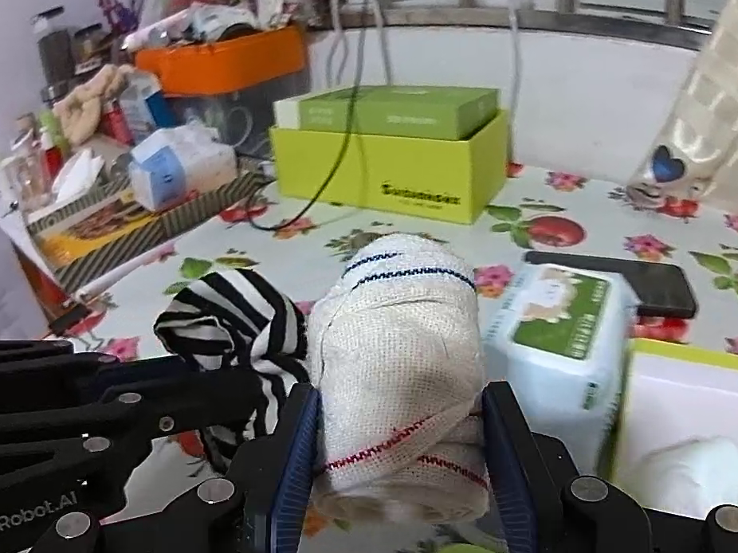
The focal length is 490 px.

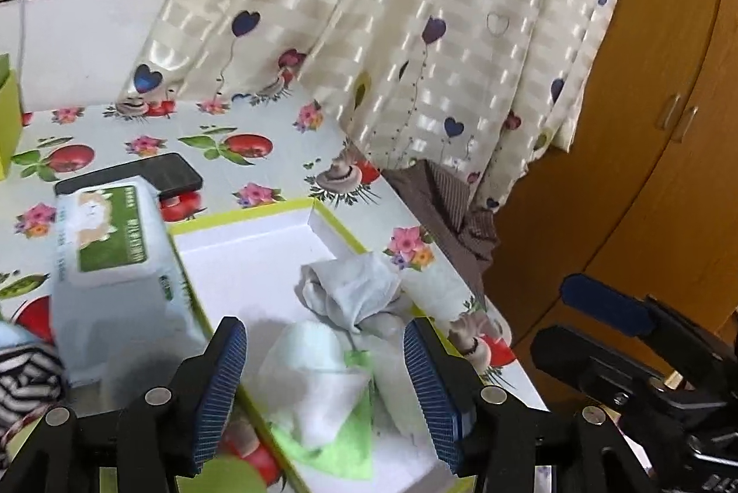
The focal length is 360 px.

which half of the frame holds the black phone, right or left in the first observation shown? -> Right
